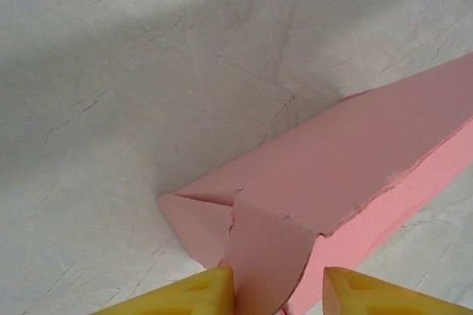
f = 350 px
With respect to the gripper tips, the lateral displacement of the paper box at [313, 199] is one centimetre right.
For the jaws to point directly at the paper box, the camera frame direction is up.
